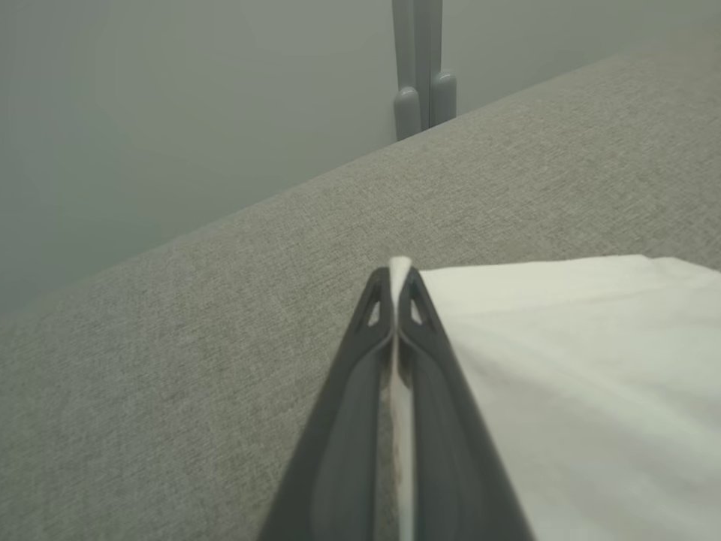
Judging by eye, the spot at pixel [625, 28] is 22.6 inches from the camera.
Comparing the spot at pixel [711, 106] with the spot at pixel [215, 159], the object at greater depth is the spot at pixel [215, 159].
In the depth comparison of the spot at pixel [294, 169] and the spot at pixel [20, 25], the closer one is the spot at pixel [20, 25].
Along the camera's viewing axis, the spot at pixel [558, 57] is 22.0 inches out.
distance from the spot at pixel [11, 252] to the spot at pixel [215, 159] is roughly 10.1 inches
